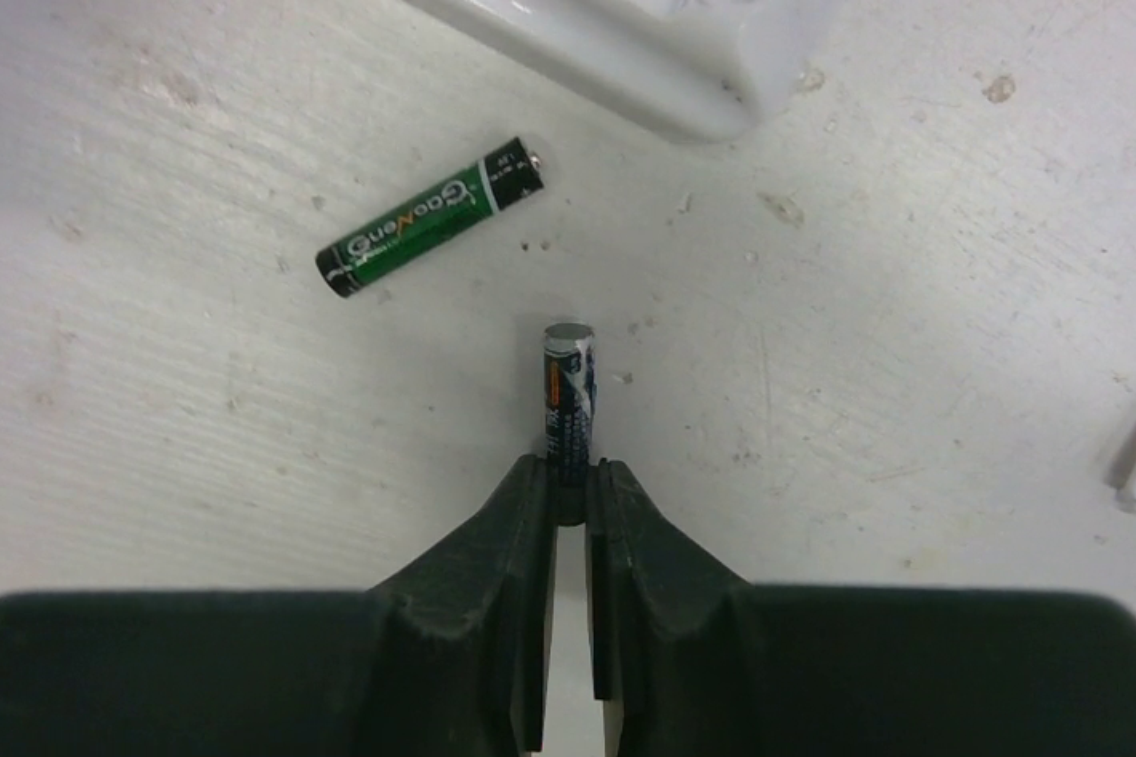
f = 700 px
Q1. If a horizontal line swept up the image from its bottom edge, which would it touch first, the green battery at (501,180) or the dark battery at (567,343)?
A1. The dark battery

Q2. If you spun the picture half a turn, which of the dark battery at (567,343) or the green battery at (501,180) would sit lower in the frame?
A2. The green battery

